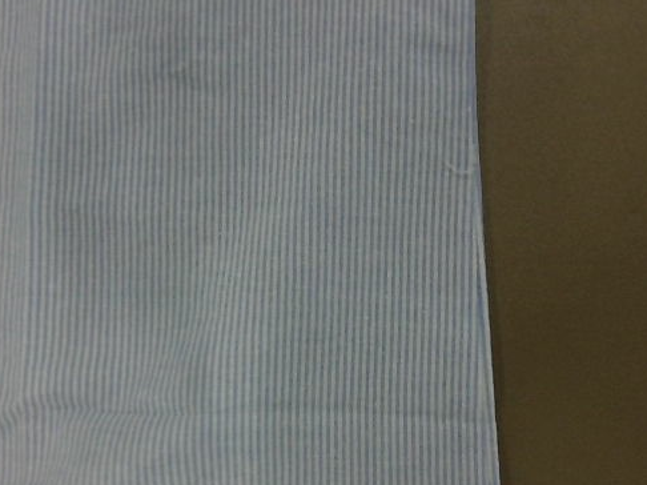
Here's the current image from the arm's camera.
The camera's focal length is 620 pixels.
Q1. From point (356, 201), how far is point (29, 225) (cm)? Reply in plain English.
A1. 11.1 cm or so.

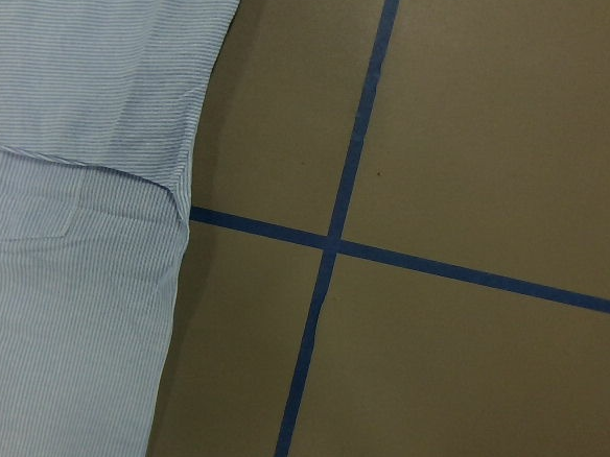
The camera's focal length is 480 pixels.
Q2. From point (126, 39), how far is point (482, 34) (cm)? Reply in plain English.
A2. 24.8 cm or so.

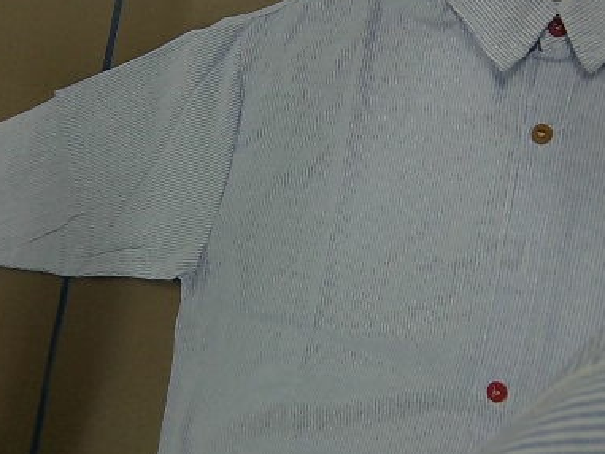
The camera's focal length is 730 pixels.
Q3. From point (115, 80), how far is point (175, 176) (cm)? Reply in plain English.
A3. 12.7 cm or so.

